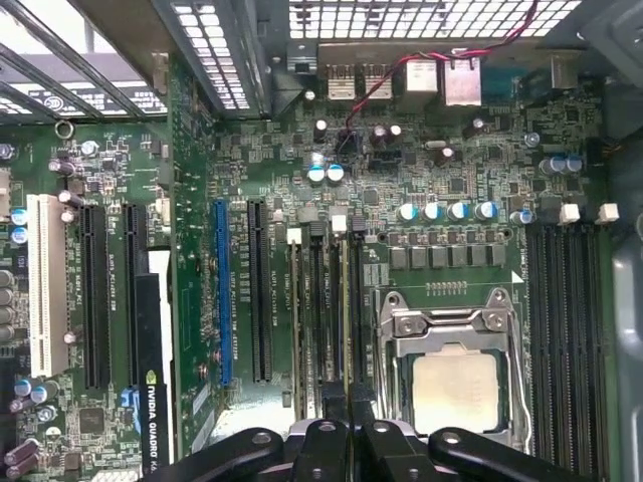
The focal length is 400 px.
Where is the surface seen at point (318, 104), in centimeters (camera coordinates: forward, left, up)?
(20.3, 0.0, 7.2)

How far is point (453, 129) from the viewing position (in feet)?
0.68

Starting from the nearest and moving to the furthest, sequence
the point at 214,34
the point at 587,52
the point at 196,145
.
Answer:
the point at 214,34, the point at 196,145, the point at 587,52

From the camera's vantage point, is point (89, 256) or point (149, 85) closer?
point (149, 85)

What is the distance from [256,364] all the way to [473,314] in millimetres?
112

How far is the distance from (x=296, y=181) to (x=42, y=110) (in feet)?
0.41

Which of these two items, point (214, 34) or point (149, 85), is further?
point (149, 85)

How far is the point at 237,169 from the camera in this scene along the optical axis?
0.668 ft

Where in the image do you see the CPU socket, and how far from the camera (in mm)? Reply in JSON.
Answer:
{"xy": [457, 373], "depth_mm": 198}

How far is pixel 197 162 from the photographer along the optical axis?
15.8cm

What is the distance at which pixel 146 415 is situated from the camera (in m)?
0.13

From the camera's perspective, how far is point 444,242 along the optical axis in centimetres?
20.6

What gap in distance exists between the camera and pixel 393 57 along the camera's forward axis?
18.1 cm

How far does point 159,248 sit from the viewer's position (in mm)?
142

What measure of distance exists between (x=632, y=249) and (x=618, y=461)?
11.1 centimetres

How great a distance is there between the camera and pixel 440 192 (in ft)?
0.68

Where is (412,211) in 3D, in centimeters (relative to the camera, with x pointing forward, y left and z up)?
(19.8, -4.6, 1.8)

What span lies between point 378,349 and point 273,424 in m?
0.07
